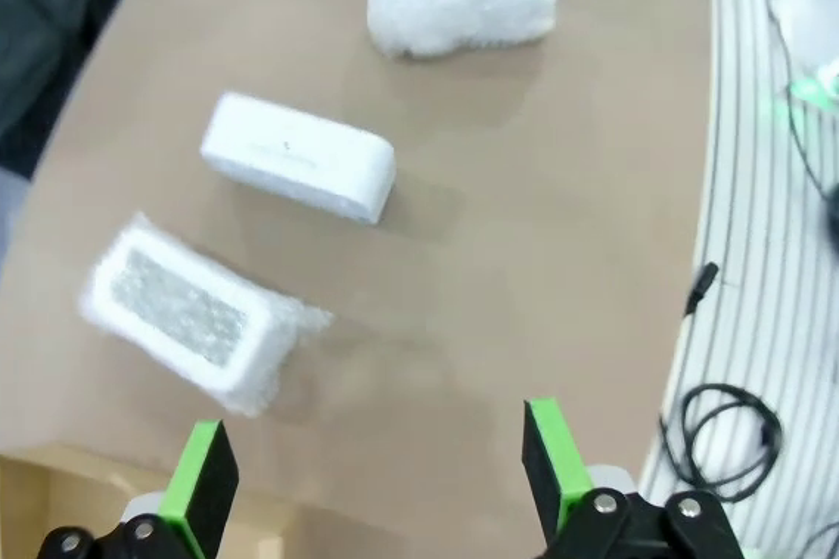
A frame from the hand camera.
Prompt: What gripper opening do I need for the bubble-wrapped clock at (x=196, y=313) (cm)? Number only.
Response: 8.1

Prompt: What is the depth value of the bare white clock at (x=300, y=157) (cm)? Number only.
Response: 35.3

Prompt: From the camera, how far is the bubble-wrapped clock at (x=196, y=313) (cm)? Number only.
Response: 35.8

